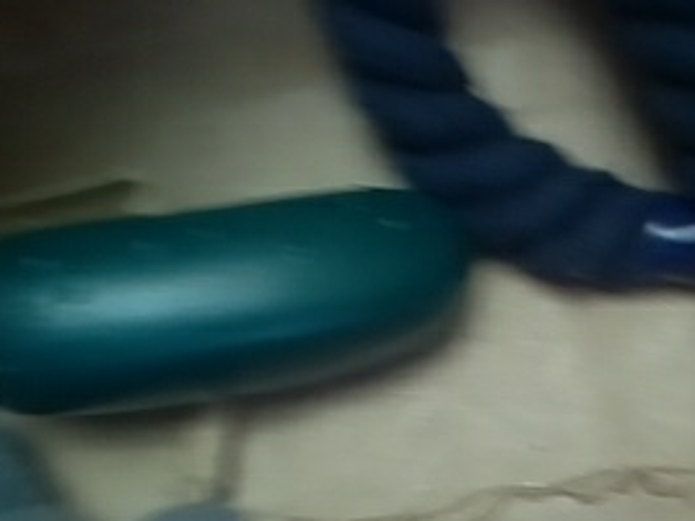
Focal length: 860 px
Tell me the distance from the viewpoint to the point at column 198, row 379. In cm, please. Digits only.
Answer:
11.3
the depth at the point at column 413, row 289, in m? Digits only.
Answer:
0.115
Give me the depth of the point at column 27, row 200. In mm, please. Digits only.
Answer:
141
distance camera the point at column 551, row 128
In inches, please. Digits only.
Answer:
5.3
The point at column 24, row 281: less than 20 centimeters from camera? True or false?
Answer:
true
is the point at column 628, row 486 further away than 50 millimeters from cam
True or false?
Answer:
true
